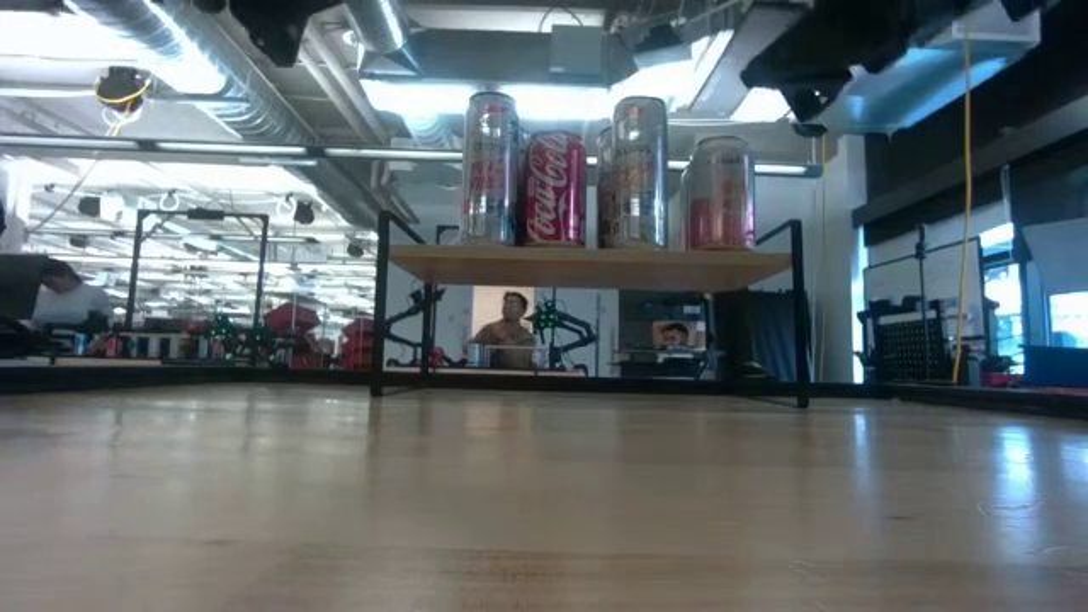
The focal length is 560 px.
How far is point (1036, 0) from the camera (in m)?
0.37
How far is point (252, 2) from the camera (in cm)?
37.0
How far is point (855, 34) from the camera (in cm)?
33.0
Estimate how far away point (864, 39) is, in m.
0.33
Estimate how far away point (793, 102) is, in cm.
44.0
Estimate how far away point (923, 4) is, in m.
0.33
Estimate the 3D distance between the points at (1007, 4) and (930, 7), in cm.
9.9
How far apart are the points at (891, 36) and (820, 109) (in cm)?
9.4
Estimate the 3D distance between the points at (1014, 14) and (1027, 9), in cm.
0.9
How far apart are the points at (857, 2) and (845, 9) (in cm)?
1.0
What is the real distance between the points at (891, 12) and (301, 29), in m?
0.41
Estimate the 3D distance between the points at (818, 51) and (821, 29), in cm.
1.6
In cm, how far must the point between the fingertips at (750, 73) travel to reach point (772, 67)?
1.3
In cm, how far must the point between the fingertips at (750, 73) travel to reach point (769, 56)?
1.4
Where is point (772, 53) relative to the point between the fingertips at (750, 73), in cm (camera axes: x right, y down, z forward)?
1.0, -0.9, -0.8
